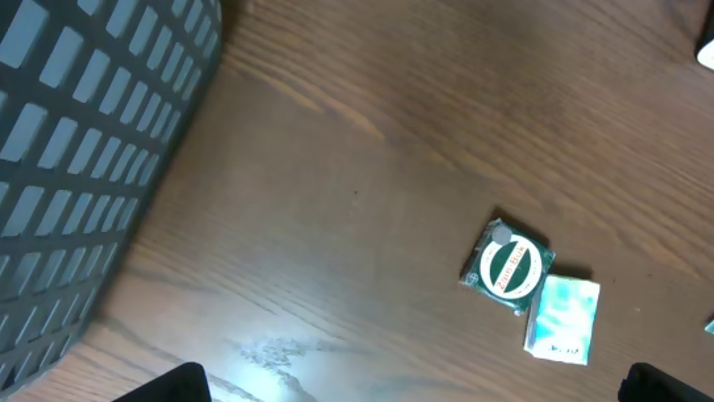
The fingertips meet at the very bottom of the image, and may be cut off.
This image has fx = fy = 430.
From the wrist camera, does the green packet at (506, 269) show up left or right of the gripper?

right

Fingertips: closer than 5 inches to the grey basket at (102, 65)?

Nope

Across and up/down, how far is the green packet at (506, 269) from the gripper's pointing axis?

Right: 3.3 inches; down: 4.7 inches

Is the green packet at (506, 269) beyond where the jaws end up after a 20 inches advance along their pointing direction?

Nope

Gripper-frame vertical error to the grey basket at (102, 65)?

Up: 2.2 inches

